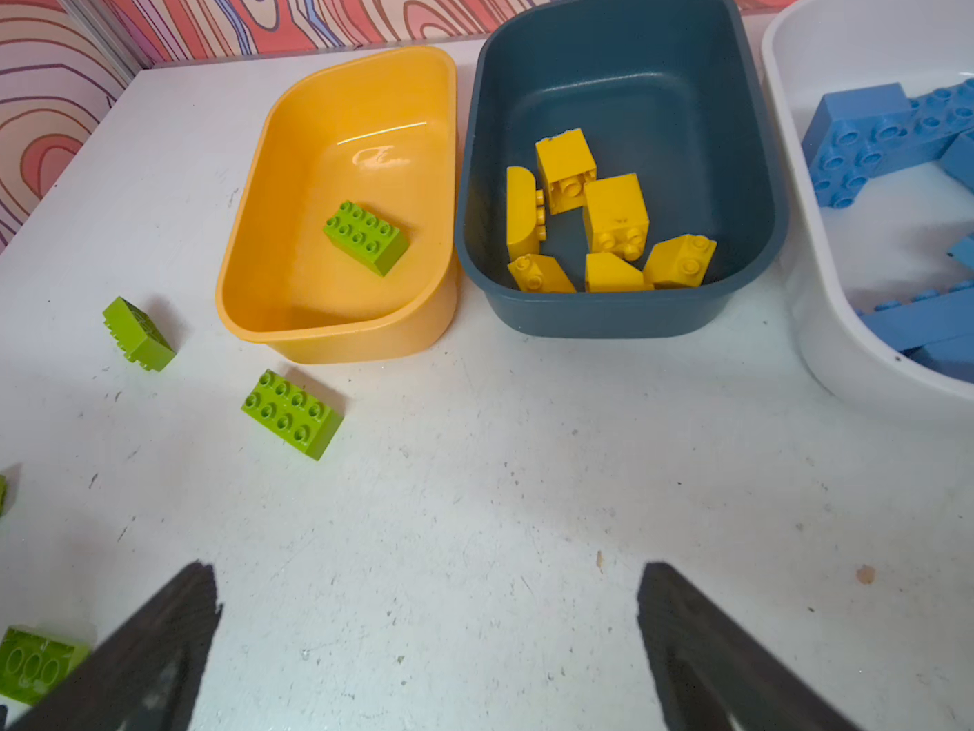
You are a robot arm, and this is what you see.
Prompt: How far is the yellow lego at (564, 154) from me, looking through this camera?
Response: around 31.8 cm

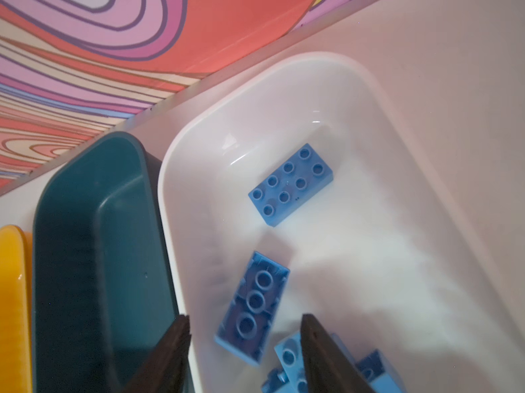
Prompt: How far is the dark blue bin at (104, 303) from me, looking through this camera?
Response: around 26.2 cm

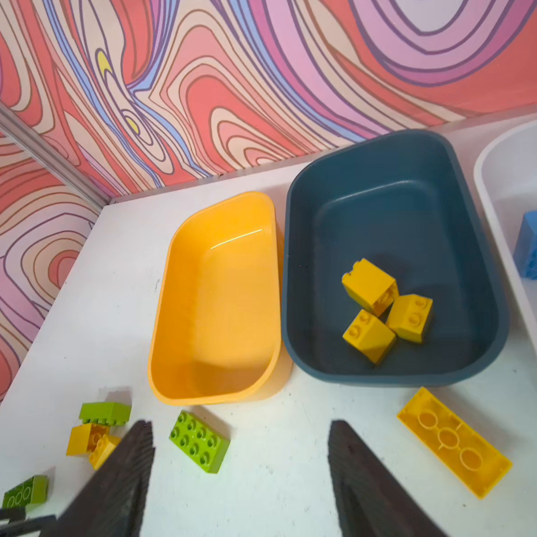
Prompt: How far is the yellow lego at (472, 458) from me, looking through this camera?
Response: around 21.2 cm

